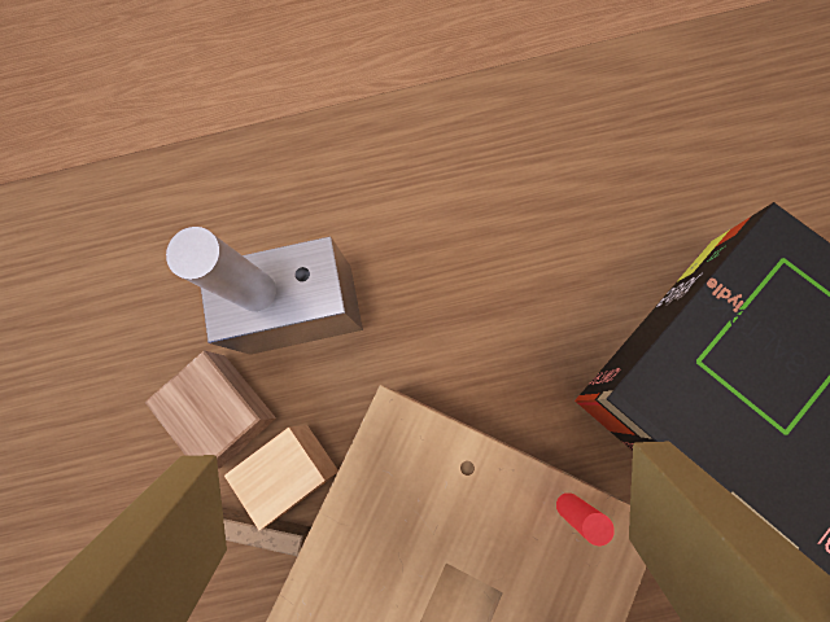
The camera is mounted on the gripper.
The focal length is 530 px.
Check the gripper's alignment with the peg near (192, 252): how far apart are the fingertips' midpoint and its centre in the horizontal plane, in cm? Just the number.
11.0
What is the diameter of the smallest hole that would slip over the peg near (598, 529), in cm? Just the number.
1.0
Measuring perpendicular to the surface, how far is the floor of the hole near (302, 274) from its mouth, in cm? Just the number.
1.4
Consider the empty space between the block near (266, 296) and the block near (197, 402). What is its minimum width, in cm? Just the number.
1.1
